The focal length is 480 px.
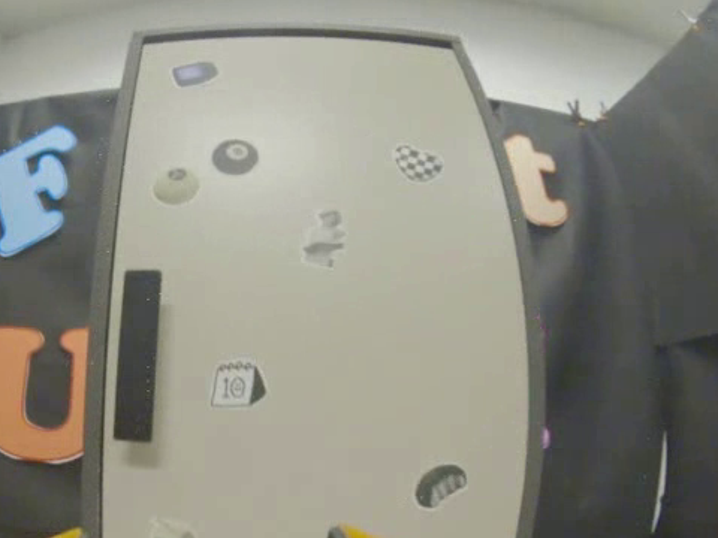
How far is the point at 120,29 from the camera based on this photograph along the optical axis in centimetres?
172.9

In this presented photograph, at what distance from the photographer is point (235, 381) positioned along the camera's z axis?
36.2 cm

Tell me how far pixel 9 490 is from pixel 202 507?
0.66m

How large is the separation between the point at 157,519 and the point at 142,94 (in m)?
0.48

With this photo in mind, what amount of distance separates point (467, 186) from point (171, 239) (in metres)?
0.28

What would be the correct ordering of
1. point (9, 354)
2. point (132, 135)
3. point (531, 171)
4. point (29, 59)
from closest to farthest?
point (132, 135)
point (9, 354)
point (531, 171)
point (29, 59)

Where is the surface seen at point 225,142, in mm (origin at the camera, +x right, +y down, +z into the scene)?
(-119, -142, 439)

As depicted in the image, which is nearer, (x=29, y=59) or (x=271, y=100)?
(x=271, y=100)

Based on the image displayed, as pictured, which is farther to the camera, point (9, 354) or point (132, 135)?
point (9, 354)

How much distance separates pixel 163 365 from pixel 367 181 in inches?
10.22

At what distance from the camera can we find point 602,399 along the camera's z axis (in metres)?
0.96

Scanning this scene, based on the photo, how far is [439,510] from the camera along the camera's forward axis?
35.2 centimetres

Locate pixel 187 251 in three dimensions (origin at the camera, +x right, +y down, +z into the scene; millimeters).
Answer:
(-145, -19, 395)

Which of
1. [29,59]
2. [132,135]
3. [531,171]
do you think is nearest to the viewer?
[132,135]

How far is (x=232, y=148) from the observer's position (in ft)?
1.43

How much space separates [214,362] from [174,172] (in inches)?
8.18

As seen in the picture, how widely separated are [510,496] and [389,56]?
0.52 meters

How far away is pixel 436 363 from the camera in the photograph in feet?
1.29

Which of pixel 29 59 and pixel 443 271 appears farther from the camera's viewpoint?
pixel 29 59

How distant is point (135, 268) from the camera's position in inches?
15.13

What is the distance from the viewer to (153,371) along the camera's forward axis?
347 mm

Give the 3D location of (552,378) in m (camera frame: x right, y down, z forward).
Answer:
(0.469, 0.258, 1.031)

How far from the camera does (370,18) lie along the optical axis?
179.7 cm
